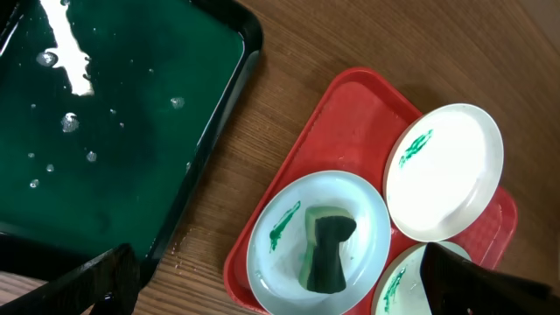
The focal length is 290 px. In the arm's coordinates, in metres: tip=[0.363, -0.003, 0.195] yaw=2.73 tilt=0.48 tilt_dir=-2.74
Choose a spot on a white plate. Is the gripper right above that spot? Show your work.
White plate: pixel (337, 188)
Spot straight below the gripper: (210, 167)
Error right in the picture ≈ 0.146 m
Error up in the picture ≈ -0.029 m
Picture right, in the arm's axes = (cos(yaw), sin(yaw)) = (cos(2.73), sin(2.73)) = (-0.916, 0.400)
Picture up, in the arm's axes = (-sin(yaw), cos(yaw)) = (-0.400, -0.916)
Move = error right * picture right + error up * picture up = 0.146 * (-0.916, 0.400) + (-0.029) * (-0.400, -0.916) = (-0.122, 0.085) m
Target = tip + move = (0.363, -0.003) + (-0.122, 0.085) = (0.241, 0.082) m
Distance to move = sqrt((-0.122)^2 + 0.085^2) = 0.149 m
Lined up (within 0.02 m)? 0.149 >= 0.02, so no
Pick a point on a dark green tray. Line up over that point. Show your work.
Dark green tray: pixel (173, 52)
Spot straight below the gripper: (210, 167)
Error right in the picture ≈ -0.033 m
Error up in the picture ≈ 0.111 m
Picture right, in the arm's axes = (cos(yaw), sin(yaw)) = (cos(2.73), sin(2.73)) = (-0.916, 0.400)
Picture up, in the arm's axes = (-sin(yaw), cos(yaw)) = (-0.400, -0.916)
Move = error right * picture right + error up * picture up = -0.033 * (-0.916, 0.400) + 0.111 * (-0.400, -0.916) = (-0.014, -0.115) m
Target = tip + move = (0.363, -0.003) + (-0.014, -0.115) = (0.349, -0.118) m
Distance to move = sqrt((-0.014)^2 + (-0.115)^2) = 0.116 m
Lined up to begin with (within 0.02 m)? 0.116 >= 0.02, so no
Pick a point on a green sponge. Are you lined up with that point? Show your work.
Green sponge: pixel (329, 221)
Spot straight below the gripper: (210, 167)
Error right in the picture ≈ 0.120 m
Error up in the picture ≈ -0.058 m
Picture right, in the arm's axes = (cos(yaw), sin(yaw)) = (cos(2.73), sin(2.73)) = (-0.916, 0.400)
Picture up, in the arm's axes = (-sin(yaw), cos(yaw)) = (-0.400, -0.916)
Move = error right * picture right + error up * picture up = 0.120 * (-0.916, 0.400) + (-0.058) * (-0.400, -0.916) = (-0.087, 0.101) m
Target = tip + move = (0.363, -0.003) + (-0.087, 0.101) = (0.276, 0.098) m
Distance to move = sqrt((-0.087)^2 + 0.101^2) = 0.133 m
Lined up (within 0.02 m)? 0.133 >= 0.02, so no
